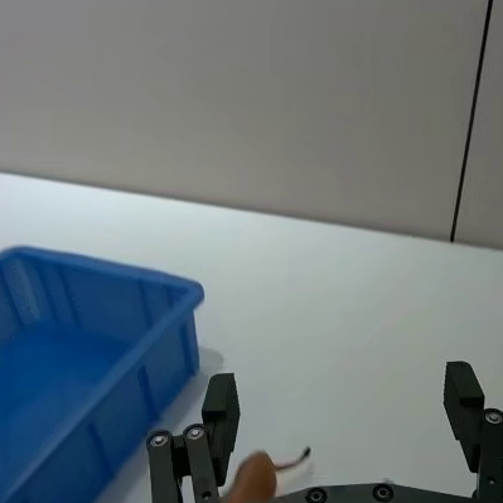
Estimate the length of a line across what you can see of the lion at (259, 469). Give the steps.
Real span ~ 2.2 cm
Opposite edges: (247, 457), (276, 487)
Span in pixels = sqrt((276 - 247)**2 + (487 - 457)**2) = 42 px
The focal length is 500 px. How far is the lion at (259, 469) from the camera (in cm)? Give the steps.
Depth = focal length * real span / span in pixels = 500 * 2.2 / 42 = 26.2 cm
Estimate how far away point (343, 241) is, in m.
0.559
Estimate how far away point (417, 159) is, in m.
0.534
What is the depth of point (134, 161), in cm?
63.9
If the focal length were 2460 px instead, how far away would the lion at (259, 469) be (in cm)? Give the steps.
Depth = focal length * real span / span in pixels = 2460 * 2.2 / 42 = 128.9 cm
